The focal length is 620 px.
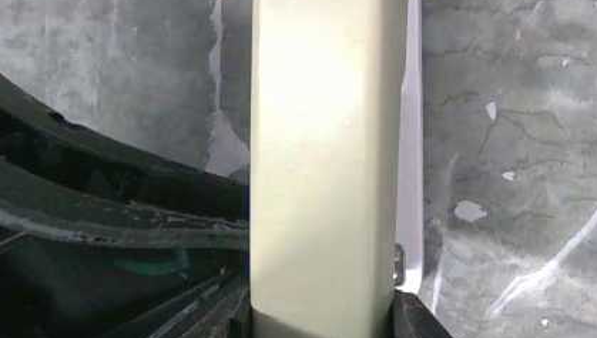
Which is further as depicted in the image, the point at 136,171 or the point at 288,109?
the point at 136,171

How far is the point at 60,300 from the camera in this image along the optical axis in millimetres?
138

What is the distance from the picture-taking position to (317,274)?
4.79 inches

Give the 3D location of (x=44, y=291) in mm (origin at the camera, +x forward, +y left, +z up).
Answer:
(134, 54, -26)

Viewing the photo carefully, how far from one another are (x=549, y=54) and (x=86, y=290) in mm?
119

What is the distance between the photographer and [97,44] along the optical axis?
21.6 cm

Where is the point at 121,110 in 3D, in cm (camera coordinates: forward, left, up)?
(22.0, 6.0, 1.9)

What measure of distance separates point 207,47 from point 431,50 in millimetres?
70

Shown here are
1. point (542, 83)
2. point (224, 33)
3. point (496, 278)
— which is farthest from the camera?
point (224, 33)

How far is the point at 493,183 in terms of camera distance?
0.526 feet

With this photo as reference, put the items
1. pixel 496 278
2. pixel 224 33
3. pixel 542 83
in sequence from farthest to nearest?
pixel 224 33
pixel 496 278
pixel 542 83

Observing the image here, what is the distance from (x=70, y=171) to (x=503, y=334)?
12.5 centimetres

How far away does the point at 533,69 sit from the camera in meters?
0.147

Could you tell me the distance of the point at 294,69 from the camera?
0.122 m

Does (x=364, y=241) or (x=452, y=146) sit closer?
(x=364, y=241)

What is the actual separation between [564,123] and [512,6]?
0.100ft

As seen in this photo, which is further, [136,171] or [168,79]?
[168,79]

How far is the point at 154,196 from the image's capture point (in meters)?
0.163

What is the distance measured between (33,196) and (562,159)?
0.120 meters

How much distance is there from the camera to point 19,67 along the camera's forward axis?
0.784ft

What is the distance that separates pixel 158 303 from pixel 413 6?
0.095 m

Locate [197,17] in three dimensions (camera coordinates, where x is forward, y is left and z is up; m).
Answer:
(0.192, 0.029, 0.044)

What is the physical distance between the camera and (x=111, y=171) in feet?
0.524
